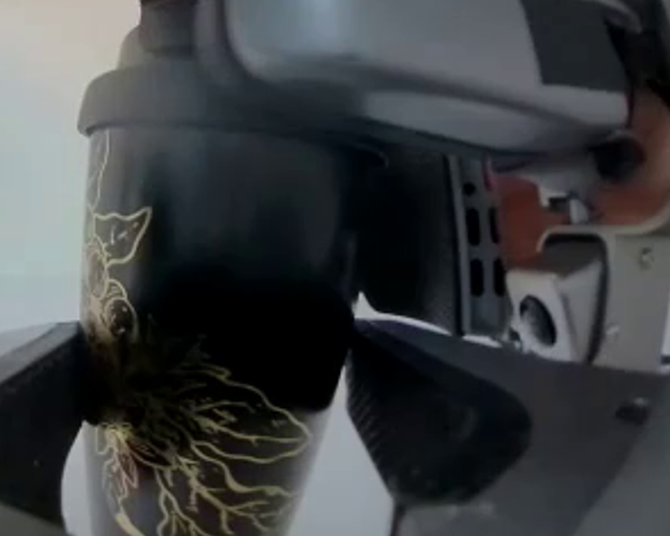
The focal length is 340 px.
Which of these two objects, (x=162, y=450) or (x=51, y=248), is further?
(x=51, y=248)

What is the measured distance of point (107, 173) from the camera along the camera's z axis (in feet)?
0.234

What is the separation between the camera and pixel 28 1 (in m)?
0.399

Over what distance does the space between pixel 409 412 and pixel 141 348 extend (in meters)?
0.074

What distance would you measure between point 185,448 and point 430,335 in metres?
0.080

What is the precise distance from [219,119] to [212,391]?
7.1cm

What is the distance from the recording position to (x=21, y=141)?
50.8 cm

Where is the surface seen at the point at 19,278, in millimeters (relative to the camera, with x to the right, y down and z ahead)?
(-703, 80, 587)

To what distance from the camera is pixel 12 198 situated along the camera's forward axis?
20.67 inches

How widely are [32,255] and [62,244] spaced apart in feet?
0.268

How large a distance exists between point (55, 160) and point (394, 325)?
859 millimetres

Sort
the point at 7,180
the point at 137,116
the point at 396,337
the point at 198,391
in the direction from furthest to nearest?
1. the point at 7,180
2. the point at 396,337
3. the point at 198,391
4. the point at 137,116

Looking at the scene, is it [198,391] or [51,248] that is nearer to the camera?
[198,391]

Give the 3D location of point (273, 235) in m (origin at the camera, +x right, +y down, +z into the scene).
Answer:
(-0.014, -0.008, 0.082)

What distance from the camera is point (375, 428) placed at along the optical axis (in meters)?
0.118

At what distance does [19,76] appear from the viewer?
17.81 inches

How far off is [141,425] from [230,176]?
0.079m

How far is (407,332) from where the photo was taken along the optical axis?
0.385 feet

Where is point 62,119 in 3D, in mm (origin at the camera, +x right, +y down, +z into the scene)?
(-645, -330, 586)

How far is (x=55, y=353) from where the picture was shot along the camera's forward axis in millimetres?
78

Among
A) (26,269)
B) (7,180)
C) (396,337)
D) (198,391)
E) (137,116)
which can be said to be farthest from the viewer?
(26,269)

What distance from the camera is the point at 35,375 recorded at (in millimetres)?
68
